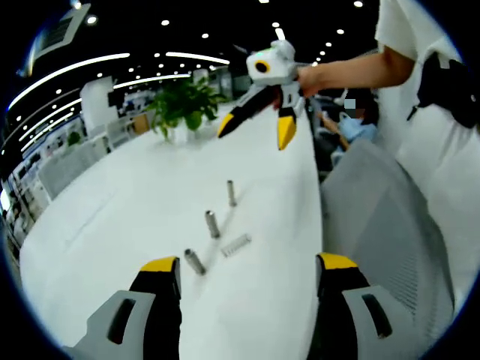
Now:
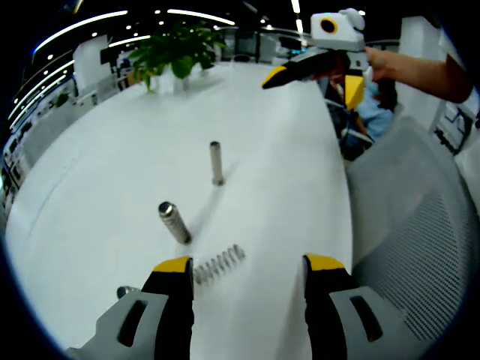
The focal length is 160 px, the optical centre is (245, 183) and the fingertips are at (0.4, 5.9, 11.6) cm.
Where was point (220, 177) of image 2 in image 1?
[234, 201]
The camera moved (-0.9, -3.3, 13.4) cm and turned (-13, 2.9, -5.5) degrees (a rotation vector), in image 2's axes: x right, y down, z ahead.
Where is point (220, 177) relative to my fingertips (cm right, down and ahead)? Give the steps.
Same point in image 1: (234, 201)
Lens distortion: small
Corrected for the turn = (234, 201) rotated by (13, -2.9, 5.5) degrees = (226, 163)
Shift in y = 163 - 177 = -14 px
Pixels from centre = 163 - 183 = -20 px
Depth = (focal length · move down - pixels from centre · move ahead) / shift = (160 · (-3.3) - (-20) · 13.4) / (-14) = (-528 - (-268)) / (-14) = -260 / (-14) = 18.6 cm
Right of the camera = (x - centre x) · depth / focal length = (220 - 245) · 18.6 / 160 = -2.9 cm
Down from the camera = (y - centre y) · depth / focal length = (177 - 183) · 18.6 / 160 = -0.7 cm
From the fingertips = (right, down, depth) - fingertips = (-2.9, -0.7, 18.6) - (0.4, 5.9, 11.6) = (-3.3, -6.6, 7.0) cm
Between the fingers? no
